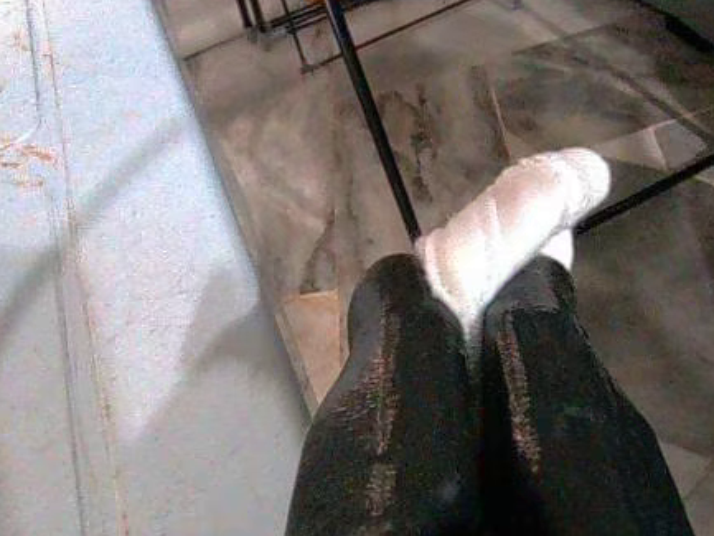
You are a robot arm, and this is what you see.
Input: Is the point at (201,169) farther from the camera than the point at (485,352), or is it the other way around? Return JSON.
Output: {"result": "point at (201,169)"}
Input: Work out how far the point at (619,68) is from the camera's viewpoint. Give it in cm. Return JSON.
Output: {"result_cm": 114.4}
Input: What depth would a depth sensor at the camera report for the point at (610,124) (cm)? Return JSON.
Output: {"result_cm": 107.6}
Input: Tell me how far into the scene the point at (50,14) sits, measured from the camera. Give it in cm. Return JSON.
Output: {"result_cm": 21.8}
